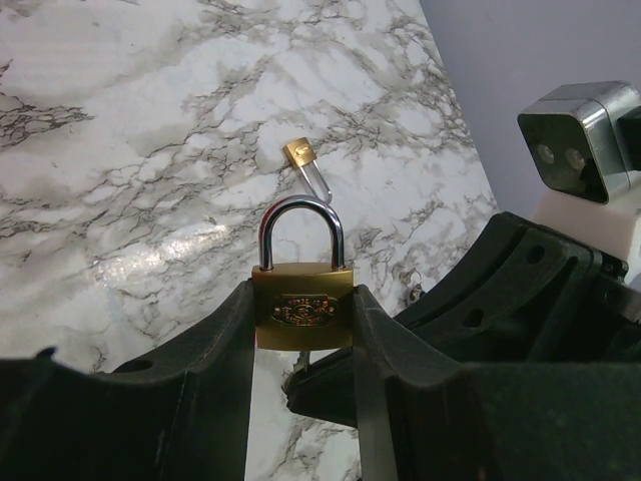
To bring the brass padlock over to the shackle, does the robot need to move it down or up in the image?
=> up
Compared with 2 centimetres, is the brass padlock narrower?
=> no
